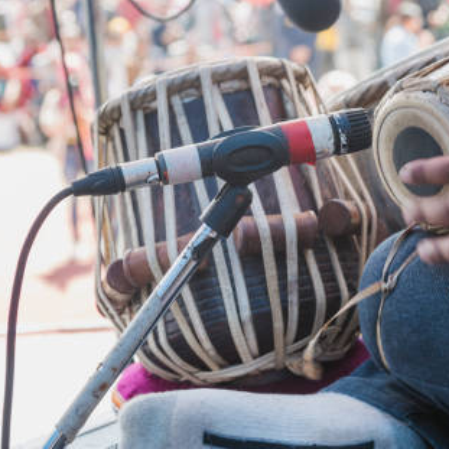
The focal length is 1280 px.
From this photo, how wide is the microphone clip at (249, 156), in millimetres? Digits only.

39

